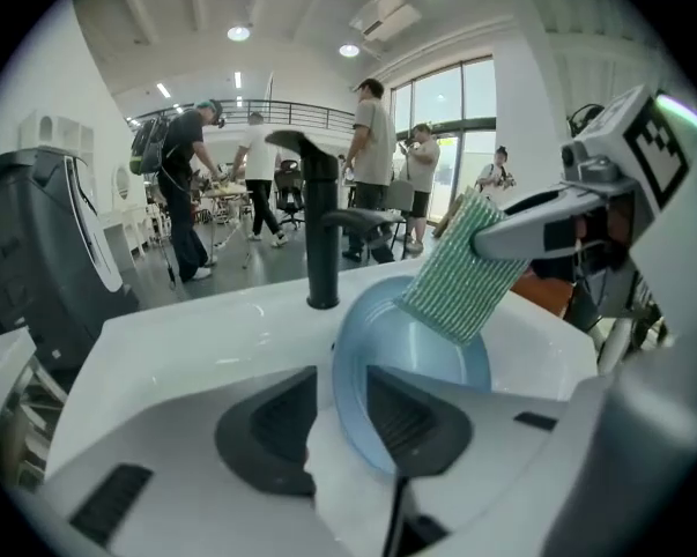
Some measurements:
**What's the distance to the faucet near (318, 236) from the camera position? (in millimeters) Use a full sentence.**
Along the camera's viewing axis, the faucet near (318, 236) is 184 mm out.

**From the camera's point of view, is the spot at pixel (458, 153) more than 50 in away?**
Yep.

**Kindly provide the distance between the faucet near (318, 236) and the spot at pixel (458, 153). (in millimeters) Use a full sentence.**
distance from the faucet near (318, 236) to the spot at pixel (458, 153) is roughly 4704 mm

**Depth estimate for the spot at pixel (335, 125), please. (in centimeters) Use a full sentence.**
In camera coordinates, the spot at pixel (335, 125) has a depth of 445.2 cm.

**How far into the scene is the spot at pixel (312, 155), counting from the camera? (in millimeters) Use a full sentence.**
The spot at pixel (312, 155) has a depth from the camera of 147 mm.

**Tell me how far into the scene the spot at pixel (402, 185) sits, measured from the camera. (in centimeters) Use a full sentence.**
Seen from the camera, the spot at pixel (402, 185) lies at a depth of 138.7 cm.

